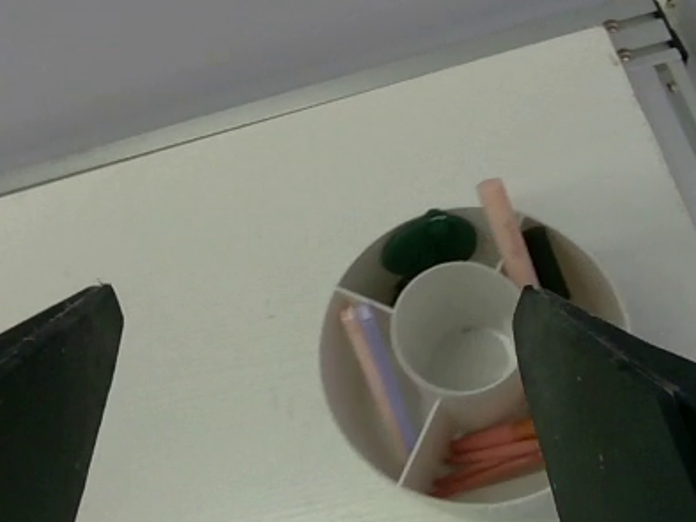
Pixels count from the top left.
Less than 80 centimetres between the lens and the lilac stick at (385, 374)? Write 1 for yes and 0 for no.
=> 1
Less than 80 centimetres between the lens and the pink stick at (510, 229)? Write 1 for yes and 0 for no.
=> 1
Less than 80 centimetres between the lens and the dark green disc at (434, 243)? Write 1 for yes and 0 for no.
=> 1
